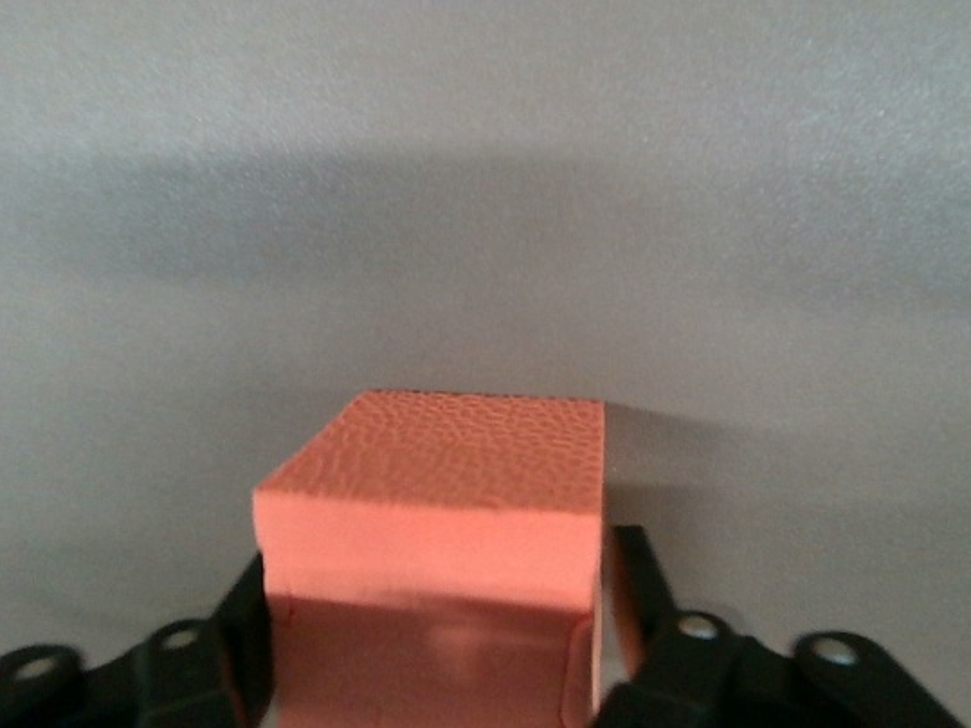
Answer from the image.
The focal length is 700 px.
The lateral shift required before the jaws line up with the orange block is 0.2 cm to the left.
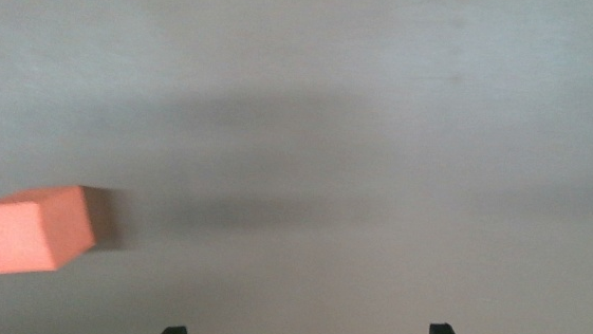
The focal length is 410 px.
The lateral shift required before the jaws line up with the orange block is 22.3 cm to the left.
